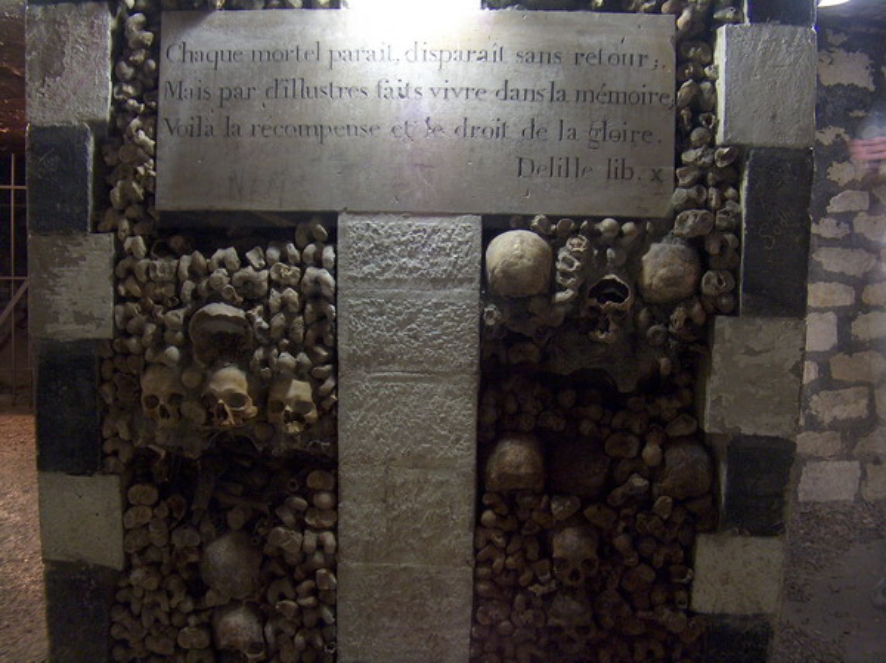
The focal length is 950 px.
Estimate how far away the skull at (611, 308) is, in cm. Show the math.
Edge pixels: (607, 273), (607, 343)
Physical size ≈ 15.7 cm
Apparent size = 343 - 273 = 70 px
Distance from the camera = focal length · physical size / apparent size = 950 · 15.7 / 70 = 213.1 cm
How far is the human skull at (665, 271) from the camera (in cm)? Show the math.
Edge pixels: (669, 237), (669, 303)
Physical size ≈ 14.7 cm
Apparent size = 303 - 237 = 66 px
Distance from the camera = focal length · physical size / apparent size = 950 · 14.7 / 66 = 211.6 cm
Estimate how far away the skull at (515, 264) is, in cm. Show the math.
Edge pixels: (484, 261), (553, 261)
Physical size ≈ 15.4 cm
Apparent size = 553 - 484 = 69 px
Distance from the camera = focal length · physical size / apparent size = 950 · 15.4 / 69 = 212.0 cm
